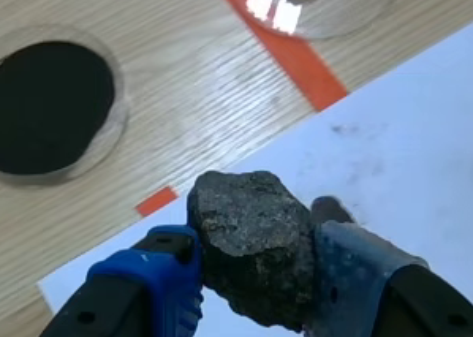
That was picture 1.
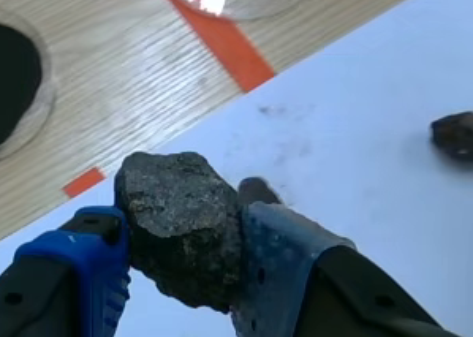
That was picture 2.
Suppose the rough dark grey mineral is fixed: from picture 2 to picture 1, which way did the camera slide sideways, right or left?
Left.
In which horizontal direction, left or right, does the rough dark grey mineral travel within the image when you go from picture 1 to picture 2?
Left.
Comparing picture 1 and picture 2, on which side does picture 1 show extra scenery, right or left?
Left.
